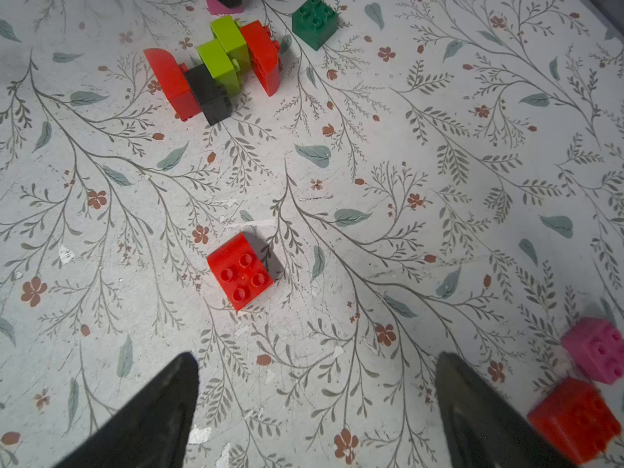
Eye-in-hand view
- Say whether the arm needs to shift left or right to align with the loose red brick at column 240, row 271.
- Left.
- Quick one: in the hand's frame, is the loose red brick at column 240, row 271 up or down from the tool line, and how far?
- 1.8in down.
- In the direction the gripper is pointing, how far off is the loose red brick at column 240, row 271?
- 4.2in.
